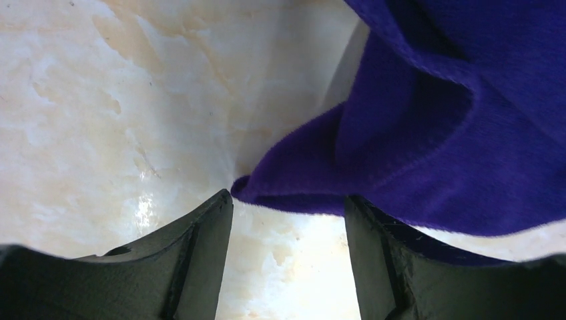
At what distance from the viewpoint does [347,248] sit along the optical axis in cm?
18.1

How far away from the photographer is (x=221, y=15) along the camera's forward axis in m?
0.110

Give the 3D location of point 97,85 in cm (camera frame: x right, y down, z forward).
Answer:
(-8.3, -3.2, 12.4)

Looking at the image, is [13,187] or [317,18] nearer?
[317,18]

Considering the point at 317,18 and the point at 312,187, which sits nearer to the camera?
the point at 317,18

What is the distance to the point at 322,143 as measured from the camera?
0.131 metres

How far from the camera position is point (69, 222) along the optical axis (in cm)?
16.8

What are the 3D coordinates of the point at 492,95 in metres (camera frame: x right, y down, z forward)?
(0.085, -0.027, 0.119)

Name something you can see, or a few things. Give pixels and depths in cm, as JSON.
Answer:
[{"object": "towel", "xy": [414, 153], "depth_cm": 11.5}]

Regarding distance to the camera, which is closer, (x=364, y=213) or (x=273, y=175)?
(x=364, y=213)

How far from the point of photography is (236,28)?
0.370 feet

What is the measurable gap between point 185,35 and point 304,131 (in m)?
0.064

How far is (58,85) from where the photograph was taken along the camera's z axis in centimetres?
12.4

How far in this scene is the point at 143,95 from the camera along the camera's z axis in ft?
0.417

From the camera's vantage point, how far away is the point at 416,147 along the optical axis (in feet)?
0.375

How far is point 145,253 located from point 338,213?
0.108 meters

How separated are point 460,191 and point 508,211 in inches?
1.28

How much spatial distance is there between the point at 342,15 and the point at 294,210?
96mm
